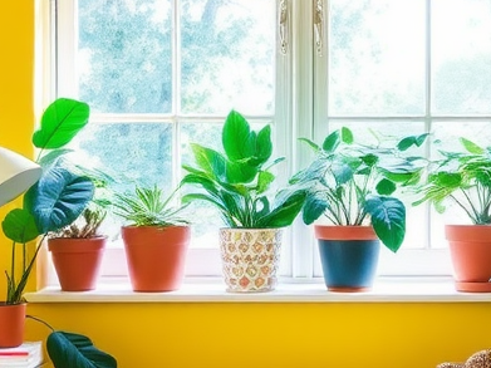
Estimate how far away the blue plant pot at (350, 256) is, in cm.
296.9
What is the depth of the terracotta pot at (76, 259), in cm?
298.0
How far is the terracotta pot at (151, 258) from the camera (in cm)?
296.1
